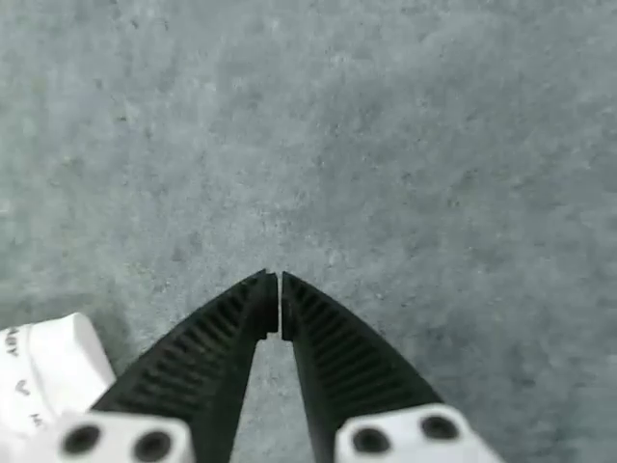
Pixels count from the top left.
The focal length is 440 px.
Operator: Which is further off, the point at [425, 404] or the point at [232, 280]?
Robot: The point at [232, 280]
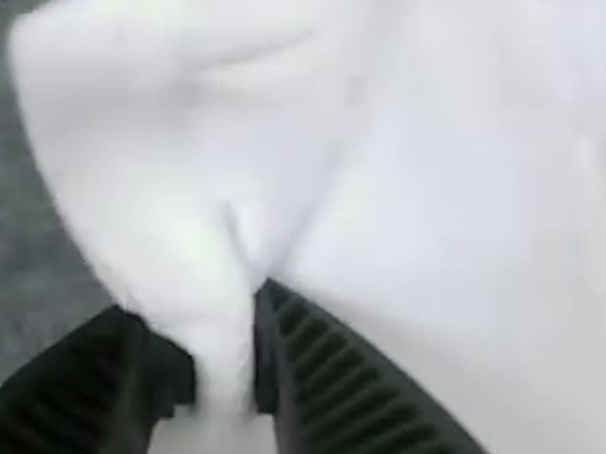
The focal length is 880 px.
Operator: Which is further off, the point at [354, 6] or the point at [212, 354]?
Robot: The point at [212, 354]
